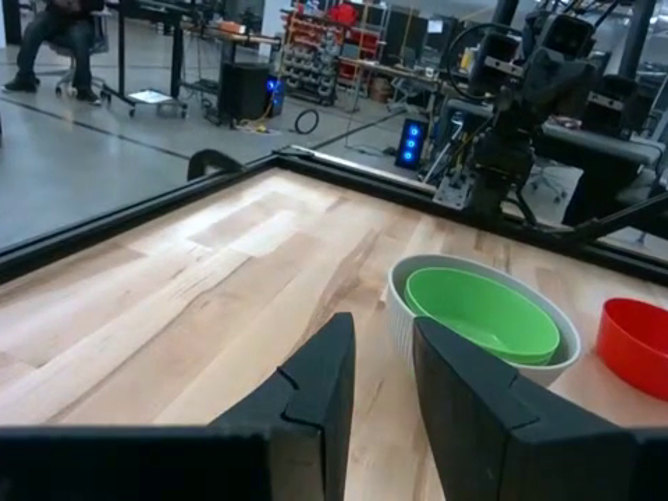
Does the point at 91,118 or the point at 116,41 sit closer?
the point at 91,118

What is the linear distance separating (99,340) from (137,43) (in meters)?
4.959

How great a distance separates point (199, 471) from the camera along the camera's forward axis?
36mm

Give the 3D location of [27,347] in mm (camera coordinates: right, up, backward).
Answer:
(-221, -70, -326)

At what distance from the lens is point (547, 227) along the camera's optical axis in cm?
78.0

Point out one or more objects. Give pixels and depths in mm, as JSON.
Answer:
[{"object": "pale grey-white bowl", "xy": [395, 295], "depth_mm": 345}]

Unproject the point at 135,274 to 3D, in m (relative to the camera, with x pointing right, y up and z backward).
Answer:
(-0.193, -0.024, -0.441)

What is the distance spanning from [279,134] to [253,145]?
38.2cm

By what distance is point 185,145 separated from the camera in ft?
10.802

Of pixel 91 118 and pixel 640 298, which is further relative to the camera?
pixel 91 118

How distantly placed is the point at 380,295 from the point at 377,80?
4.167 meters

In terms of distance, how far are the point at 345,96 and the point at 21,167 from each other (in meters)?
2.868

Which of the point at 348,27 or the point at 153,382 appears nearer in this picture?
the point at 153,382

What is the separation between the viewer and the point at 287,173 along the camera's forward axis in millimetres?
830

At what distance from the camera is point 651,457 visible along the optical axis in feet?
0.114

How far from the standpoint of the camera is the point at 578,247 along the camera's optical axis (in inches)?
29.33

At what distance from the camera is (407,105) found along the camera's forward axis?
400.5 cm

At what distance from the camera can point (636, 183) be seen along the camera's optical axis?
1018 millimetres
